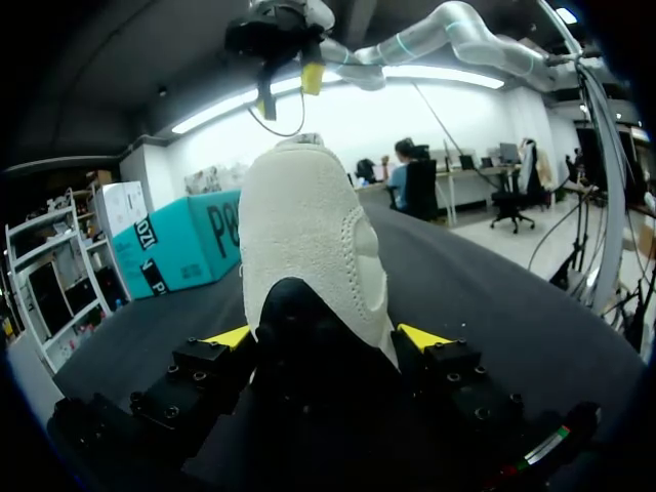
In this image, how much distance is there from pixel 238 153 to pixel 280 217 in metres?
3.571

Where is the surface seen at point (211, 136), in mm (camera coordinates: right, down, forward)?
(-1962, -1925, 2880)

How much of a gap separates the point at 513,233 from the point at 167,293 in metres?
3.047

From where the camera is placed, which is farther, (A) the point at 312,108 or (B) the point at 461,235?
(A) the point at 312,108

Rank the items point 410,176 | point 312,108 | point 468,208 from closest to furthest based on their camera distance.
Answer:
point 410,176
point 312,108
point 468,208

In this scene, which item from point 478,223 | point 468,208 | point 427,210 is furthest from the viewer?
point 468,208

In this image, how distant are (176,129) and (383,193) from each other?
3.437 metres

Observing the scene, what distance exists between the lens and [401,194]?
2.150m

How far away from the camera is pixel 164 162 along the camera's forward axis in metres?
2.826

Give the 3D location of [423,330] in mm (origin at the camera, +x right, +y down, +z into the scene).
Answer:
(67, 56, 135)

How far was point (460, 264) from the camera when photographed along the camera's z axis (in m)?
0.206

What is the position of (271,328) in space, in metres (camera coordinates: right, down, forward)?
(-0.022, 0.030, 0.079)

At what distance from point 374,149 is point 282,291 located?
11.190 feet

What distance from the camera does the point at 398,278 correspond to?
0.217 m

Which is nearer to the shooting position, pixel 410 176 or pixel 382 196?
pixel 410 176

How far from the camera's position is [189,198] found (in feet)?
0.979

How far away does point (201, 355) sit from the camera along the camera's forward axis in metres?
0.064

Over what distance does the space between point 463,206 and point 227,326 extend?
4.124m

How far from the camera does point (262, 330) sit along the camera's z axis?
8.0cm

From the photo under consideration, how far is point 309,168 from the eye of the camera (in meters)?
0.088

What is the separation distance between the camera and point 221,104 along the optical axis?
2.262 meters

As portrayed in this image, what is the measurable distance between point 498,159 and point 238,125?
15.348ft

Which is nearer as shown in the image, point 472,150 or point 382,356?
point 382,356
